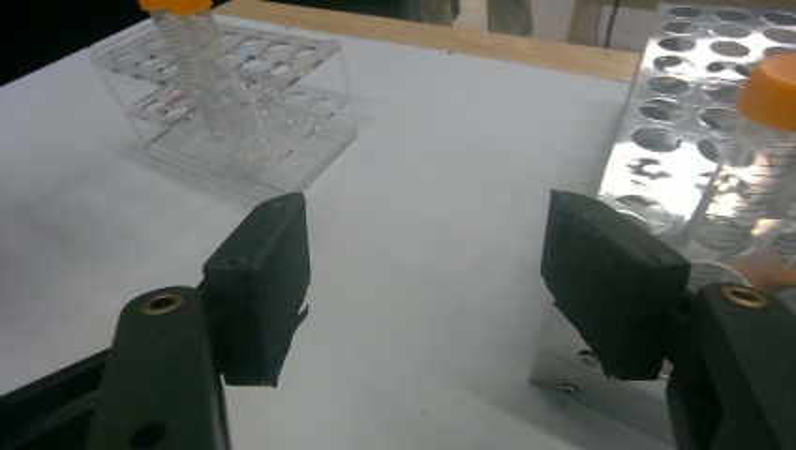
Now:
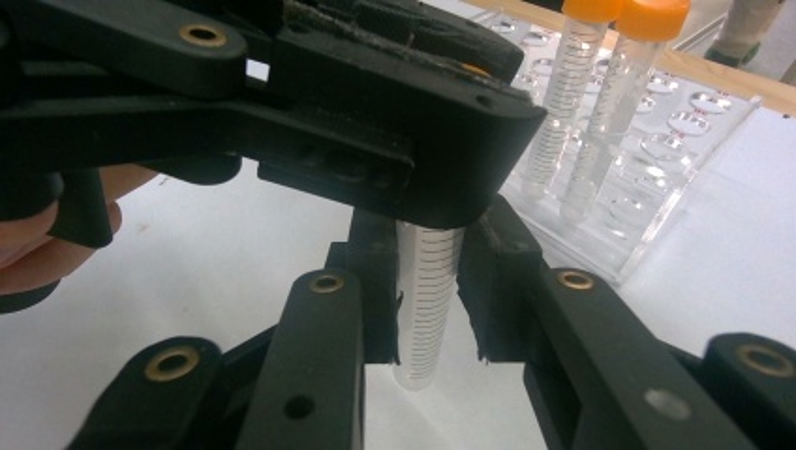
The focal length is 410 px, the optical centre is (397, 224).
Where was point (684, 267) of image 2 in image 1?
[345, 175]
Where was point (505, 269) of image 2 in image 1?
moved
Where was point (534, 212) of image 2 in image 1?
[236, 165]
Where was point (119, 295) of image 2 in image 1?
out of view
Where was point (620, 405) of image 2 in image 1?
on the gripper
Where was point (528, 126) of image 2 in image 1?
moved
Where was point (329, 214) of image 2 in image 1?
[64, 211]
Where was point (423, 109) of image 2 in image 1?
moved
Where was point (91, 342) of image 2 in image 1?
out of view
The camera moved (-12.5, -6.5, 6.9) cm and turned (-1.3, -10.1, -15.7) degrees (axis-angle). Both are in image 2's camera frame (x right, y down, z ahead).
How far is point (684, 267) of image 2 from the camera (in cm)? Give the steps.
In image 1: (345, 175)
Lens distortion: small
Without the rotation = (345, 175) rotated by (1.3, 10.1, 15.7) degrees = (433, 163)
Shift in x = 433 - 684 = -251 px
Pixels from centre = 433 - 397 = 36 px
Depth = (focal length * move right - pixels from centre * move ahead) / shift = (410 * (-12.5) - 36 * 6.9) / (-251) = (-5125 - 248.4) / (-251) = -5373.4 / (-251) = 21.4 cm
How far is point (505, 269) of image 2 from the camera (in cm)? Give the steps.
In image 1: it moved, so can't triangulate
Depth: about 7.6 cm
